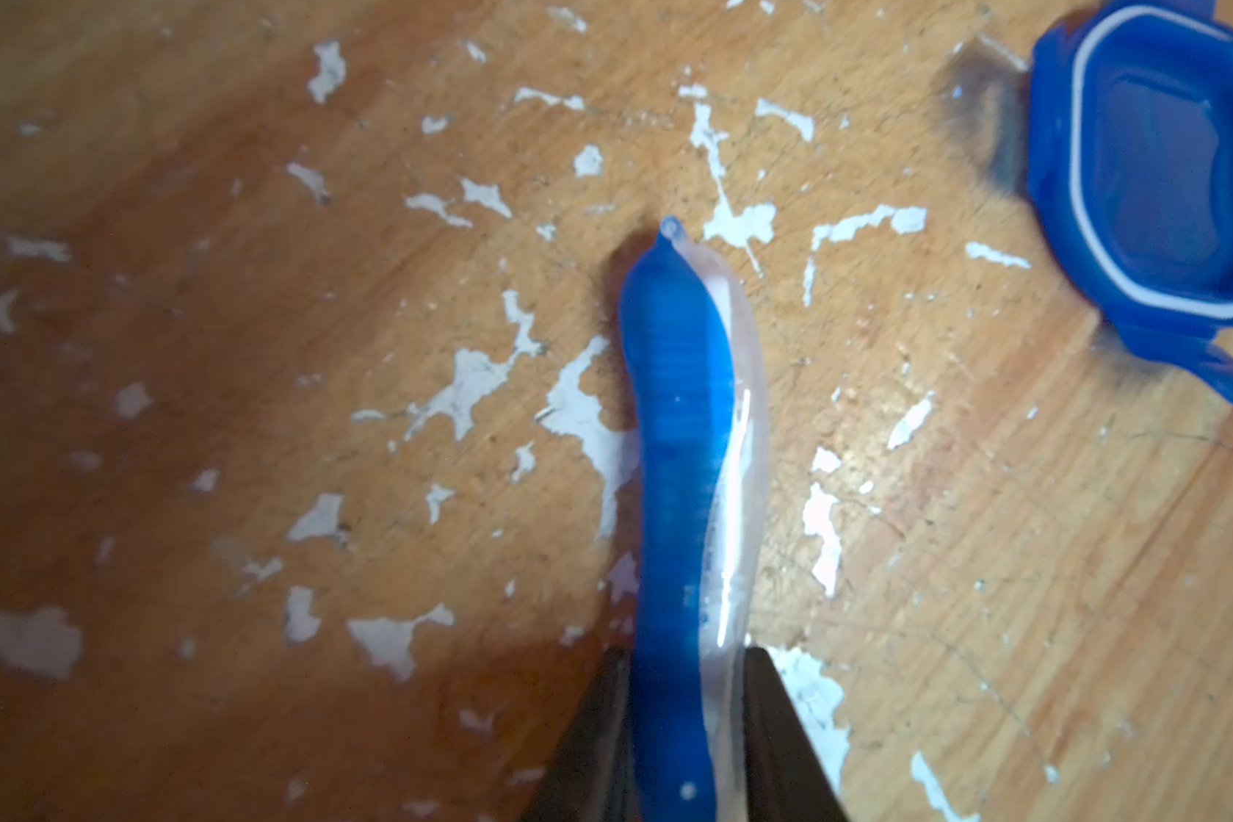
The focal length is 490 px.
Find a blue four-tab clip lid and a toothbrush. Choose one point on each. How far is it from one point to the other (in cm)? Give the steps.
Blue four-tab clip lid: at (1181, 197), depth ~ 13.4 cm
Toothbrush: at (692, 350), depth ~ 8.8 cm
Gap in the image plane ~ 14.0 cm
Depth gap = 13.4 - 8.8 = 4.6 cm
Distance = sqrt(gap in the image plane**2 + depth gap**2) = sqrt(14.0**2 + 4.6**2) = 14.7 cm
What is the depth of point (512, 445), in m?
0.094
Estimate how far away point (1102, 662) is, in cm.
12.1
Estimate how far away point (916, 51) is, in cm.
12.0
